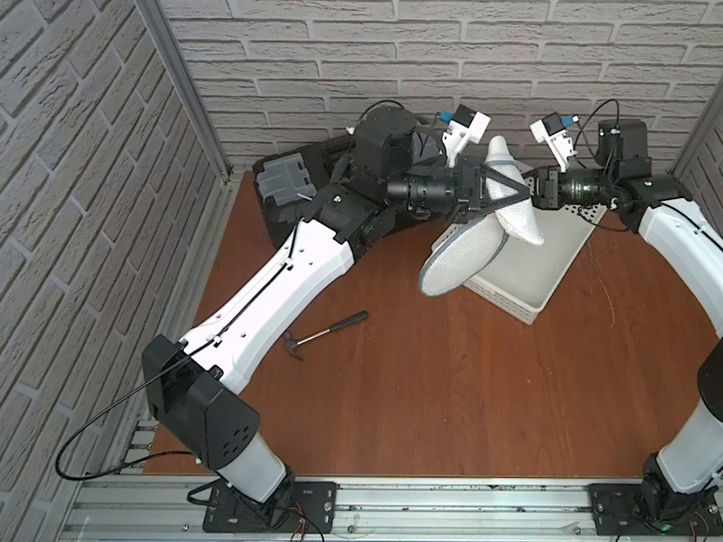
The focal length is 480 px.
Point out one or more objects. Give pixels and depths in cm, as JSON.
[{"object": "black handled hammer", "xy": [291, 340], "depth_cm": 92.7}]
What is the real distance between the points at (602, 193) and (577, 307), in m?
0.40
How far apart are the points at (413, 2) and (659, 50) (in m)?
0.53
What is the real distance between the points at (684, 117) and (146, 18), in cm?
118.9
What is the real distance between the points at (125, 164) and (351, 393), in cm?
58.6
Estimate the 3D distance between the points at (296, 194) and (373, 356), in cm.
35.3
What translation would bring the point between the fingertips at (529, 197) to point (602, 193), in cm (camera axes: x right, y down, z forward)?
11.5, -0.8, 5.9
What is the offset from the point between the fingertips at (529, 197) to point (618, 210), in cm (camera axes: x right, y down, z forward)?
12.5, 1.7, 2.9
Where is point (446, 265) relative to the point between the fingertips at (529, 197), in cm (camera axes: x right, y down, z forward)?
-10.5, 9.1, 4.2
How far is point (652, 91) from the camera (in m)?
1.08
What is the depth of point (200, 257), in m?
1.10
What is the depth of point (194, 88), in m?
1.06
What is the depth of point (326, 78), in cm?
106.7
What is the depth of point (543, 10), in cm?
94.1
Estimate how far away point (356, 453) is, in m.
0.81
